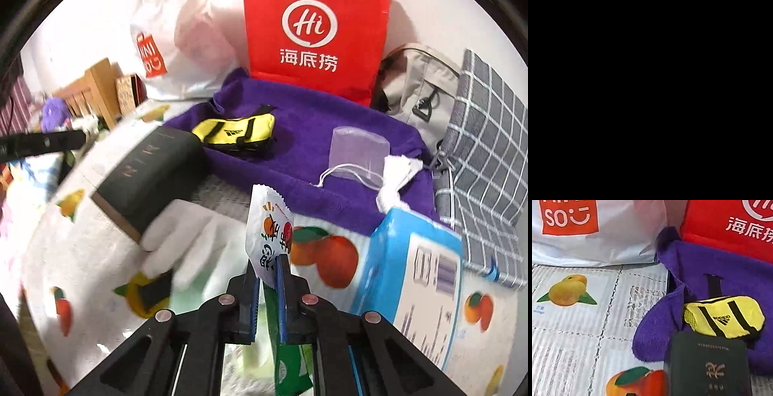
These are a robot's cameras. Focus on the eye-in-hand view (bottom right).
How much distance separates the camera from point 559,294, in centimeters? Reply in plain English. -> The distance from the camera to point 559,294 is 31.2 centimeters.
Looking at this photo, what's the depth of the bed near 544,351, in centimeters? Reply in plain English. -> The distance between the lens and the bed near 544,351 is 25.0 centimeters.
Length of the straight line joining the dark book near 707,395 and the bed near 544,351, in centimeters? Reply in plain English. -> A straight line from the dark book near 707,395 to the bed near 544,351 would be 19.6 centimeters long.
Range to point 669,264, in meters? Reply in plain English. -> The camera is separated from point 669,264 by 0.331 meters.
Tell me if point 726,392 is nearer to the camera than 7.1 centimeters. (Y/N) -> N
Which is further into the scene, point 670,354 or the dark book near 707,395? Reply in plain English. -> From the camera's viewpoint, the farther of point 670,354 and the dark book near 707,395 is point 670,354.
